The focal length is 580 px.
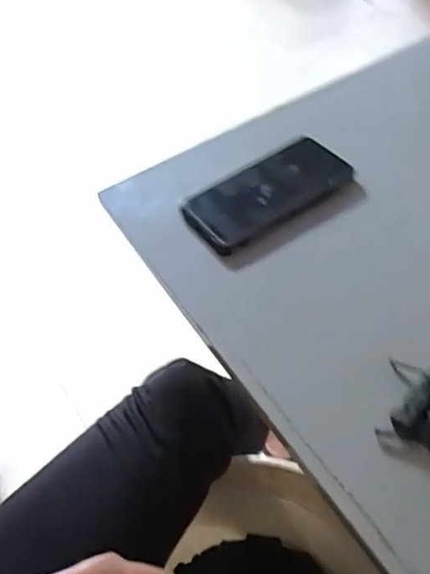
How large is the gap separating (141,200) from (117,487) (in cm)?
28.7

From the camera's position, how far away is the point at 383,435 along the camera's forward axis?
435 mm

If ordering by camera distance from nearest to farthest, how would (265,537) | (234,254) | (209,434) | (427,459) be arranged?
(427,459)
(234,254)
(209,434)
(265,537)

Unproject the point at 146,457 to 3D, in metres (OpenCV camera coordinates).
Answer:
(-0.067, 0.166, 0.573)

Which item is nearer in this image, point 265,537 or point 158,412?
point 158,412

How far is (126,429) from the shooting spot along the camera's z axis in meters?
0.592

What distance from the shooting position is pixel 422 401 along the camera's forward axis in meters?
0.429

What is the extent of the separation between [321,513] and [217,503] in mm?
133

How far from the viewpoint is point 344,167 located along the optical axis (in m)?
0.597

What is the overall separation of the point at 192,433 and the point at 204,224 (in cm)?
21.6

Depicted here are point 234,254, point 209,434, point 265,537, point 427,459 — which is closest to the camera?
point 427,459

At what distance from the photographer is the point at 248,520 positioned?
30.25 inches

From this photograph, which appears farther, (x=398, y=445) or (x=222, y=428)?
(x=222, y=428)

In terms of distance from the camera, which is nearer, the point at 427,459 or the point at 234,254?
the point at 427,459

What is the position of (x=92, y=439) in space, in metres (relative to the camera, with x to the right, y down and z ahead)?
(-0.124, 0.154, 0.592)

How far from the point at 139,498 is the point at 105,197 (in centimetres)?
30.7

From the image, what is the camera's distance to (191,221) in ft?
1.870

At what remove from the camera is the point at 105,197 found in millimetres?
613

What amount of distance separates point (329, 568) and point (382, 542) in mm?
451

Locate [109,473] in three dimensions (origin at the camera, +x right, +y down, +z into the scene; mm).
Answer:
(-103, 182, 574)

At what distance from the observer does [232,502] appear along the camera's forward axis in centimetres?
73.2

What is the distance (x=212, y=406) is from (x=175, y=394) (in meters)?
0.042

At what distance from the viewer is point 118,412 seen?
23.72 inches
